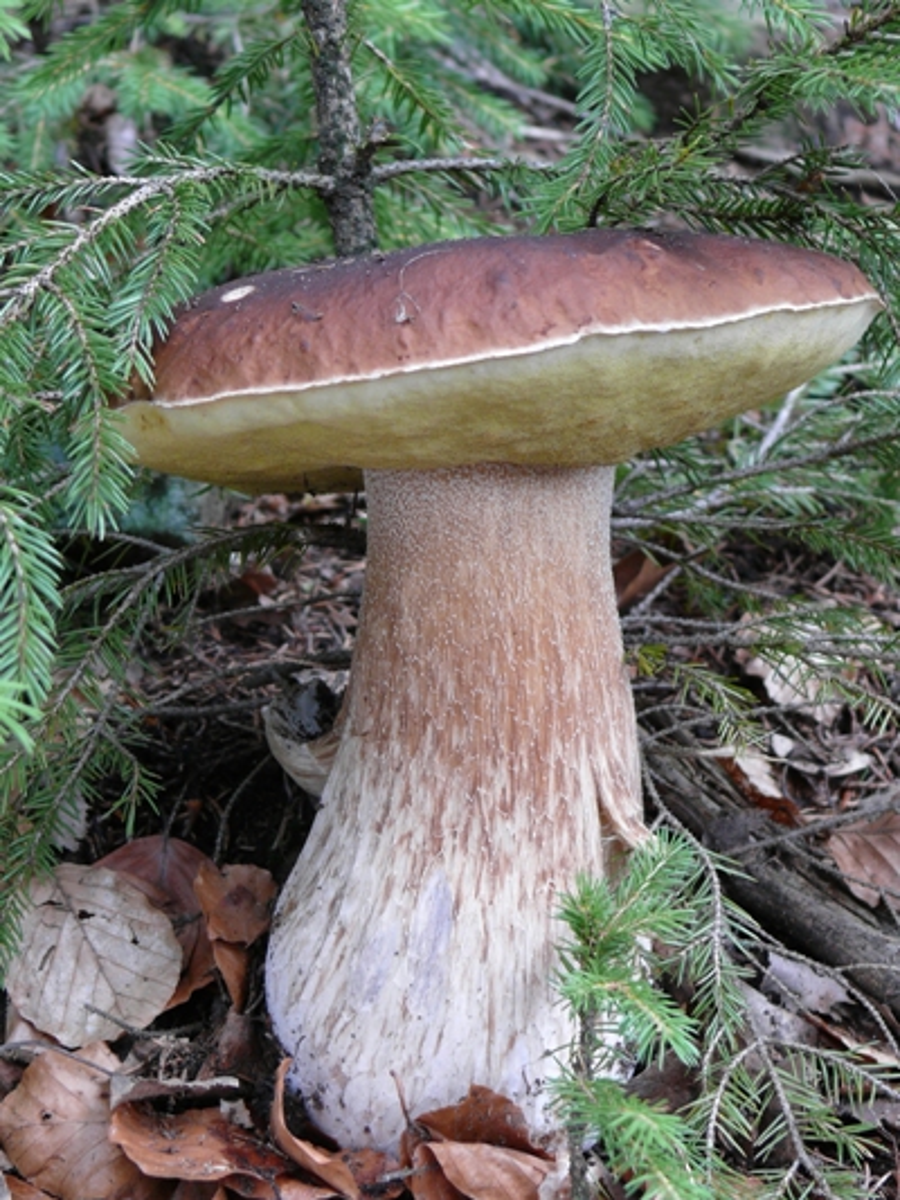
(1) Sanity check: how long is the mushroom stem located at (457, 798) really?
A. 92 millimetres
B. 183 millimetres
C. 362 millimetres
Solution: B. 183 millimetres
(2) Which is bigger in real life, the mushroom cap located at (487, 352) or the mushroom located at (473, 602)?
A. the mushroom
B. the mushroom cap
Solution: A. the mushroom
(3) Before I do anything, I need to know how wide the mushroom stem located at (457, 798) is.
A. 83 millimetres
B. 328 millimetres
C. 164 millimetres
Solution: A. 83 millimetres
(4) What's the distance to the mushroom located at (473, 602) from the camera position?
A. 821 millimetres
B. 434 millimetres
Solution: B. 434 millimetres
